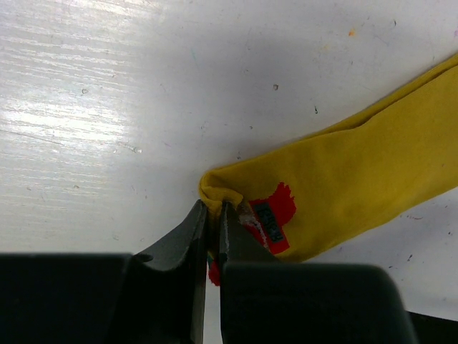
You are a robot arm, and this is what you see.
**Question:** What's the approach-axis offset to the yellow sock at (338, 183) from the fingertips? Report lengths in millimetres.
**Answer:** ~18mm.

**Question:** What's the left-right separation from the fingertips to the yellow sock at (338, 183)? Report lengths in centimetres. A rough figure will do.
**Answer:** Right by 7cm.

